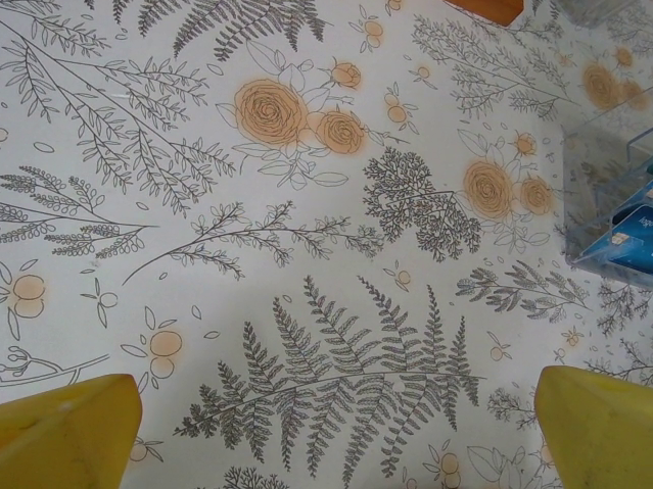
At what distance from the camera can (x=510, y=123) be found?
0.281 meters

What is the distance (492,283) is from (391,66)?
5.94 inches

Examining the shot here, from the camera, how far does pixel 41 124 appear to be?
0.578ft

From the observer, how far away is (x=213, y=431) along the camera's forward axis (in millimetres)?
172

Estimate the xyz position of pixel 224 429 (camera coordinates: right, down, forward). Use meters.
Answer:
(-0.045, 0.081, 0.174)

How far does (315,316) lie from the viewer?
0.200m

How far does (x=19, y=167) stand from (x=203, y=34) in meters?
0.113

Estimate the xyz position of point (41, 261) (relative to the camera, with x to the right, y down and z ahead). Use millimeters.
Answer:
(-118, 7, 164)

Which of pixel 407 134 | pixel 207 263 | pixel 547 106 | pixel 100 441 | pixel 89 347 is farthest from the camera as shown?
pixel 547 106

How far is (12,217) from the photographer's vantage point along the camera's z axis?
0.164 metres

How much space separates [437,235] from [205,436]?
0.162m

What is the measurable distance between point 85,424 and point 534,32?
38.3 cm

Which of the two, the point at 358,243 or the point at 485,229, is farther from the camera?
the point at 485,229

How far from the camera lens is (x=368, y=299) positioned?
21.2 centimetres

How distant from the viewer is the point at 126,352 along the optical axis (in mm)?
168

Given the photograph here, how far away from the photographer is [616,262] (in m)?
0.267

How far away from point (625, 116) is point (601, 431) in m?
0.362

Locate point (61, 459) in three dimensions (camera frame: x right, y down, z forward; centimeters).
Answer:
(-4.7, 3.8, 7.0)

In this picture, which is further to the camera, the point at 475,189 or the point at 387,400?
the point at 475,189

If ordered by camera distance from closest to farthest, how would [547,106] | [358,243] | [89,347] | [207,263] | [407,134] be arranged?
1. [89,347]
2. [207,263]
3. [358,243]
4. [407,134]
5. [547,106]

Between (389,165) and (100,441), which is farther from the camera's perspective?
(389,165)

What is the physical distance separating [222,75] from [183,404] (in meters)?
0.165

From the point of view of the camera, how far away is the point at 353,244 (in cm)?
21.6
